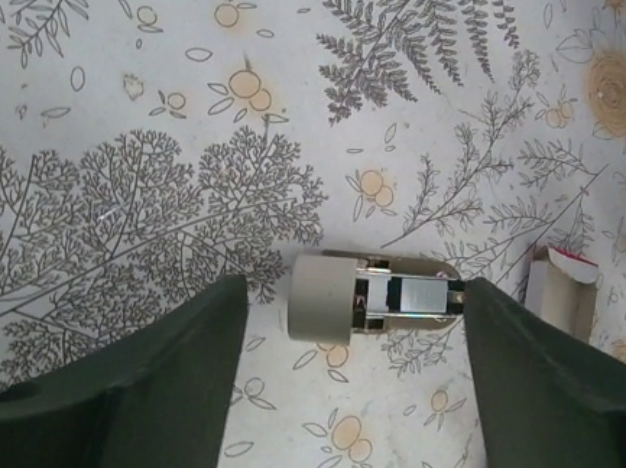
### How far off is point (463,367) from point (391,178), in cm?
8.6 cm

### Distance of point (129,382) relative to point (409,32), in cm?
18.6 cm

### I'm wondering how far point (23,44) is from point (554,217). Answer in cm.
22.1 cm

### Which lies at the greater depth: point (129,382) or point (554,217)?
Point (554,217)

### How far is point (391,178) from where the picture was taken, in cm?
22.0 cm

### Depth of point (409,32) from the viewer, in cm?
22.3 cm

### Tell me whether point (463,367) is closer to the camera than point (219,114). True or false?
False

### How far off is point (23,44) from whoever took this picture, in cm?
17.0 cm

